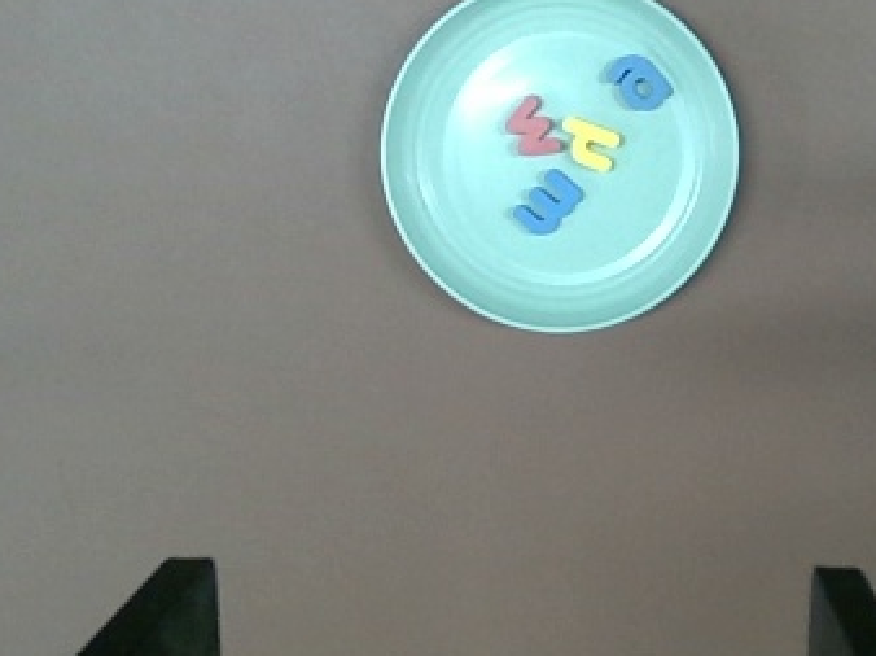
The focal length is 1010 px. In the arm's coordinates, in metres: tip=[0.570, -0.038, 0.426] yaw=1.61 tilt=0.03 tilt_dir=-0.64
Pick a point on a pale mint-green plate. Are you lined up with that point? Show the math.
Pale mint-green plate: pixel (599, 245)
Spot straight below the gripper: (579, 259)
Error right in the picture ≈ 0.011 m
Error up in the picture ≈ 0.008 m
Picture right, in the arm's axes = (cos(yaw), sin(yaw)) = (cos(1.61), sin(1.61)) = (-0.039, 0.999)
Picture up, in the arm's axes = (-sin(yaw), cos(yaw)) = (-0.999, -0.039)
Move = error right * picture right + error up * picture up = 0.011 * (-0.039, 0.999) + 0.008 * (-0.999, -0.039) = (-0.008, 0.011) m
New position = tip + move = (0.570, -0.038) + (-0.008, 0.011) = (0.562, -0.027) m
Length of the move = sqrt((-0.008)^2 + 0.011^2) = 0.014 m
Lined up (within 0.02 m)? 0.014 < 0.02, so yes
